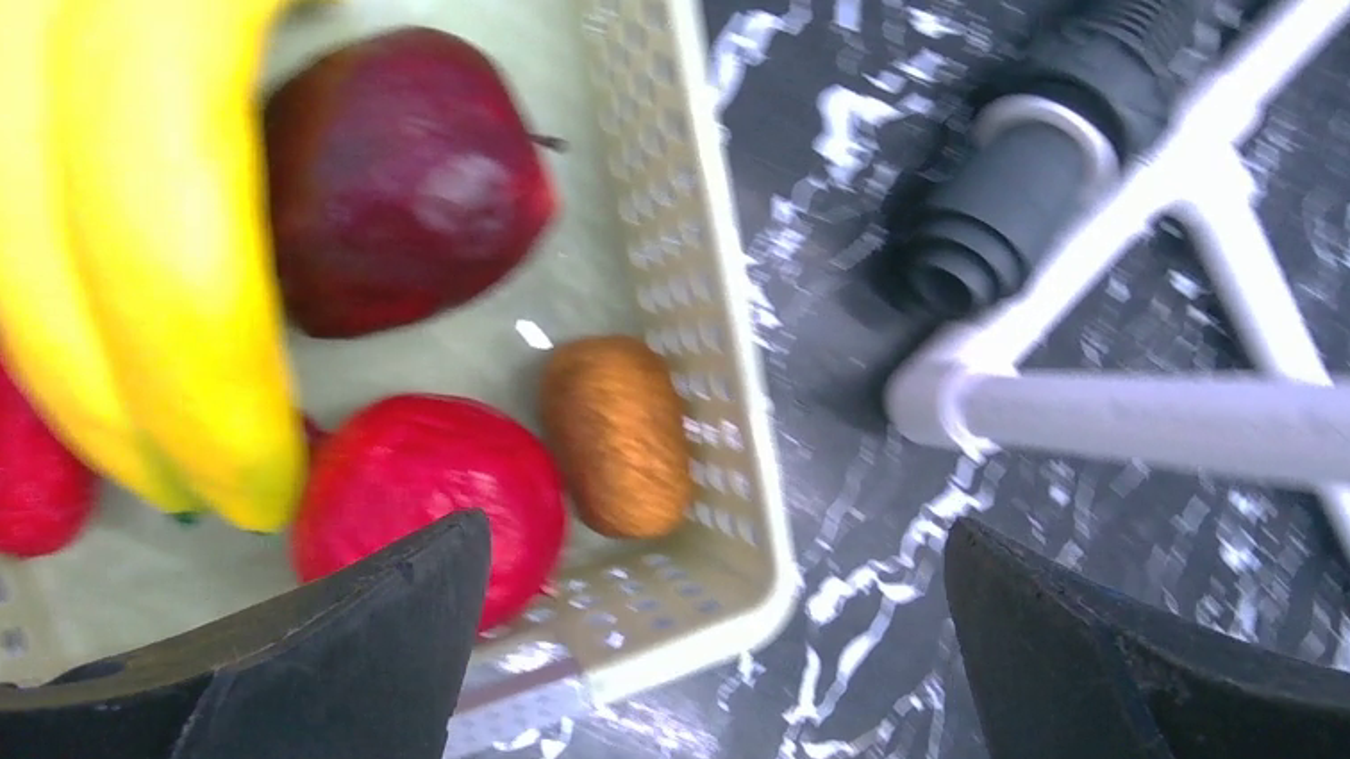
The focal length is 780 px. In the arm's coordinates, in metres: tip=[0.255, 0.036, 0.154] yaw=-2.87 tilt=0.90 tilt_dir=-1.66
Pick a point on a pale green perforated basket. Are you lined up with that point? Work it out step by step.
Pale green perforated basket: at (663, 606)
Going straight down, the gripper lands at: (595, 482)
Error right in the picture ≈ 0.020 m
Error up in the picture ≈ -0.038 m
Picture right, in the arm's axes = (cos(yaw), sin(yaw)) = (cos(-2.87), sin(-2.87)) = (-0.963, -0.268)
Picture up, in the arm's axes = (-sin(yaw), cos(yaw)) = (0.268, -0.963)
Move = error right × picture right + error up × picture up = 0.020 × (-0.963, -0.268) + (-0.038) × (0.268, -0.963) = (-0.029, 0.031) m
Goal = tip + move = (0.255, 0.036) + (-0.029, 0.031) = (0.226, 0.067) m
Distance to move = √((-0.029)² + 0.031²) = 0.042 m
Lined up (within 0.02 m)? 0.042 ≥ 0.02, so no
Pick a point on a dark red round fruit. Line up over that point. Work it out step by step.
Dark red round fruit: at (431, 456)
Going straight down, the gripper lands at: (595, 482)
Error right in the picture ≈ -0.046 m
Error up in the picture ≈ 0.010 m
Picture right, in the arm's axes = (cos(yaw), sin(yaw)) = (cos(-2.87), sin(-2.87)) = (-0.963, -0.268)
Picture up, in the arm's axes = (-sin(yaw), cos(yaw)) = (0.268, -0.963)
Move = error right × picture right + error up × picture up = -0.046 × (-0.963, -0.268) + 0.010 × (0.268, -0.963) = (0.047, 0.003) m
Goal = tip + move = (0.255, 0.036) + (0.047, 0.003) = (0.302, 0.039) m
Distance to move = √(0.047² + 0.003²) = 0.047 m
Already lined up (within 0.02 m)? 0.047 ≥ 0.02, so no
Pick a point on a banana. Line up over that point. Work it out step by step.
Banana: at (47, 338)
Going straight down, the gripper lands at: (595, 482)
Error right in the picture ≈ -0.124 m
Error up in the picture ≈ 0.038 m
Picture right, in the arm's axes = (cos(yaw), sin(yaw)) = (cos(-2.87), sin(-2.87)) = (-0.963, -0.268)
Picture up, in the arm's axes = (-sin(yaw), cos(yaw)) = (0.268, -0.963)
Move = error right × picture right + error up × picture up = -0.124 × (-0.963, -0.268) + 0.038 × (0.268, -0.963) = (0.130, -0.003) m
Goal = tip + move = (0.255, 0.036) + (0.130, -0.003) = (0.385, 0.033) m
Distance to move = √(0.130² + (-0.003)²) = 0.130 m
Already lined up (within 0.02 m)? 0.130 ≥ 0.02, so no
